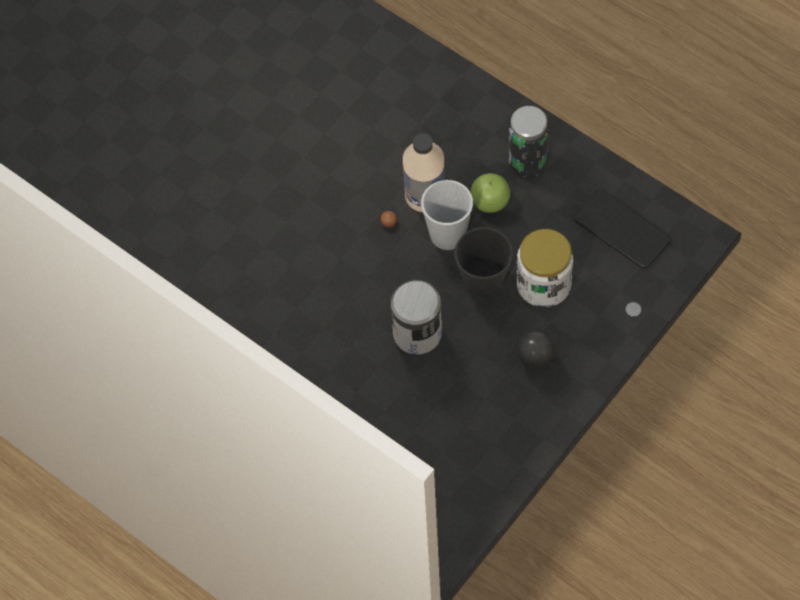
Depth-wise, pixel (784, 418) or the bottle at pixel (421, 168): which comes first?
Answer: bottle at pixel (421, 168)
how far is it the bottle at pixel (421, 168) to the jar at pixel (528, 141)
Report lengths in m. Just the number.
Answer: 0.17
Give an estimate of the distance between pixel (148, 346) and pixel (433, 192). Report lengths in m. Just the number.
Answer: 0.59
Report the depth value at the can at pixel (416, 317). Report lengths in m. Just the number.
Answer: 3.36
Estimate depth: the jar at pixel (528, 141). Report lengths in m. Just the number.
Answer: 3.49
Figure out whether pixel (148, 346) or pixel (189, 192) is nearer the camera.
Answer: pixel (148, 346)
